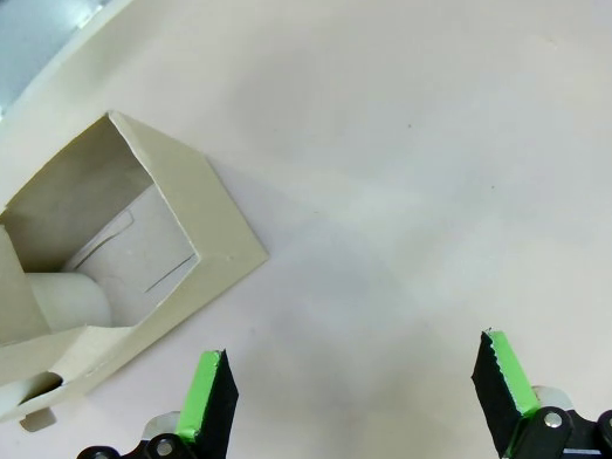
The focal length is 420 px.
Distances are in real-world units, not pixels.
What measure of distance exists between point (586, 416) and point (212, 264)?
23.3 centimetres

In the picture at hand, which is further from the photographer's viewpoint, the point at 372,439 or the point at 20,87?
the point at 20,87

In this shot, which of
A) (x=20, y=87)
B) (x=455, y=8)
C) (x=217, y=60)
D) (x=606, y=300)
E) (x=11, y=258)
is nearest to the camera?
(x=11, y=258)

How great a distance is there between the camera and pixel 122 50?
287mm

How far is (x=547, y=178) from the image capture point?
0.719 feet

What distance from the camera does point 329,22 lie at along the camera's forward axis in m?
0.255

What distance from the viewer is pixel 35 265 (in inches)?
9.78

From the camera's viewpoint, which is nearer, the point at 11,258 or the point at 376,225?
the point at 11,258

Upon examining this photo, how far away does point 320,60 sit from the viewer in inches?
9.97

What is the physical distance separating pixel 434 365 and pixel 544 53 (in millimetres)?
206

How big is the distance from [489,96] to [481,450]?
212 millimetres

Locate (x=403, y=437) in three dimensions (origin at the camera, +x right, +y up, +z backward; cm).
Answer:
(5.6, -12.1, -22.3)

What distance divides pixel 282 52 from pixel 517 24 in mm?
155

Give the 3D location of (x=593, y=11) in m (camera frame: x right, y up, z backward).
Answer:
(0.197, 0.156, -0.219)

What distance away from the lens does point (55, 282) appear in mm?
229

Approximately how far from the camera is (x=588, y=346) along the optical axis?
20.5cm

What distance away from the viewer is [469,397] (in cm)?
21.7

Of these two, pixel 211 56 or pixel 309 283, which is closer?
pixel 309 283

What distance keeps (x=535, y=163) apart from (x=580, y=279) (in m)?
0.074

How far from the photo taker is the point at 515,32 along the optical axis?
0.230 metres

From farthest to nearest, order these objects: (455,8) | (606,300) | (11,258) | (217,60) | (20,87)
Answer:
(20,87), (217,60), (455,8), (606,300), (11,258)

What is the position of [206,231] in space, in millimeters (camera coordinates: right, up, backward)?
(-44, -1, -184)

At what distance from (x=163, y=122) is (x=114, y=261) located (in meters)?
0.100
